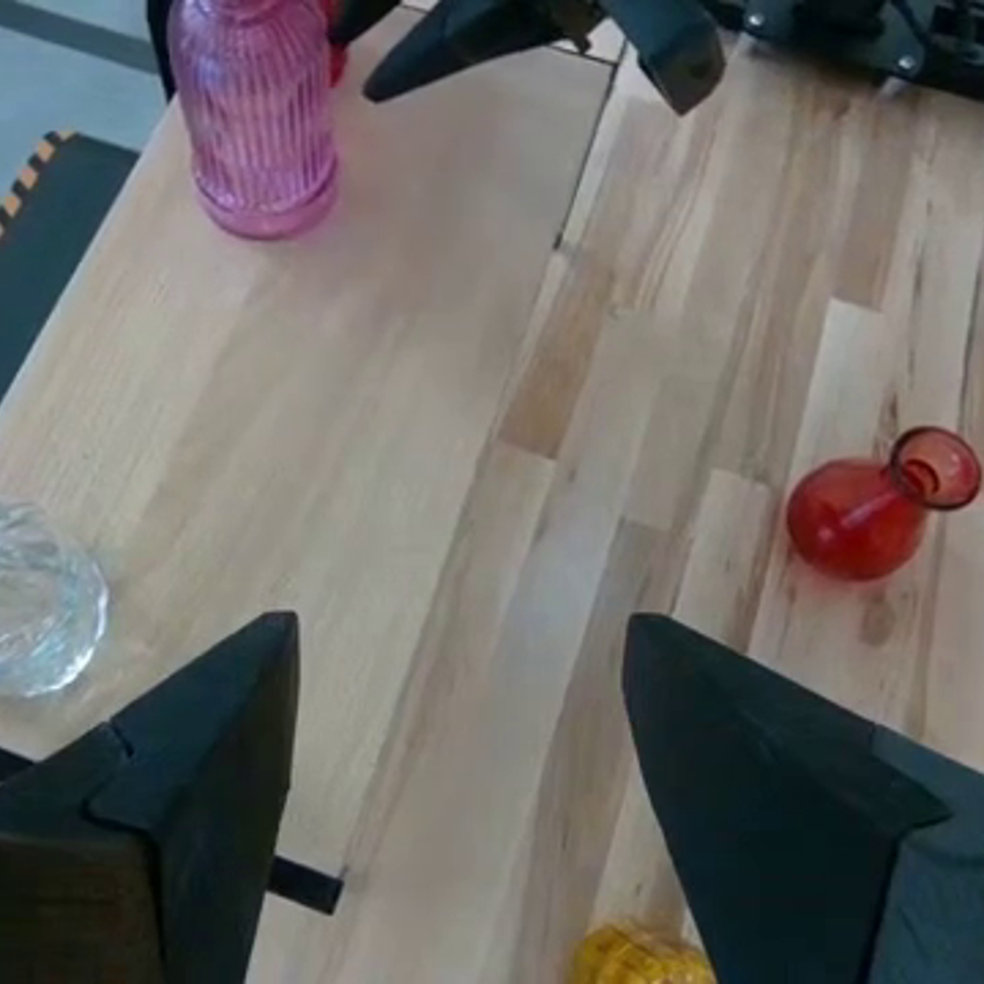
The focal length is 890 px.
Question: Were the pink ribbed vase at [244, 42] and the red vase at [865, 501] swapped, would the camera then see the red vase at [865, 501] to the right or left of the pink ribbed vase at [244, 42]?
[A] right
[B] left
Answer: B

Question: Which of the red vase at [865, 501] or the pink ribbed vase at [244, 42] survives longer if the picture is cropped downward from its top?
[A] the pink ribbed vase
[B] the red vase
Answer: B

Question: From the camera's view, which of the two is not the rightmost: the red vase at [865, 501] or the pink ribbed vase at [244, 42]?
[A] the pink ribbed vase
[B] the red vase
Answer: A

